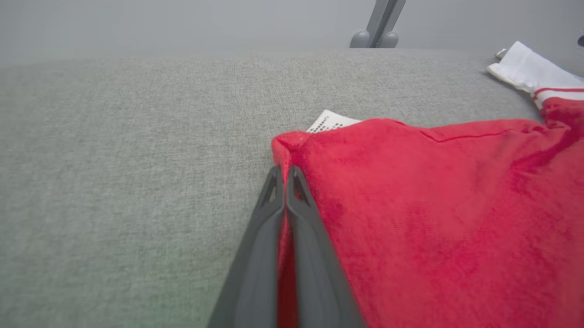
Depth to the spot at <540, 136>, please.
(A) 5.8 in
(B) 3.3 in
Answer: (A) 5.8 in
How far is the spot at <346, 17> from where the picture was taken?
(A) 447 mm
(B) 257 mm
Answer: (A) 447 mm
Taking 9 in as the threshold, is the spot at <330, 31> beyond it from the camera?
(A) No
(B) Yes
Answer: (B) Yes
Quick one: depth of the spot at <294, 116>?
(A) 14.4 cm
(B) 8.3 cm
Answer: (A) 14.4 cm
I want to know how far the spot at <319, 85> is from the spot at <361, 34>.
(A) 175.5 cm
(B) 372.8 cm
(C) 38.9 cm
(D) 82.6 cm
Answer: (C) 38.9 cm
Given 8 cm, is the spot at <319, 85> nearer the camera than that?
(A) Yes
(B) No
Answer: (B) No
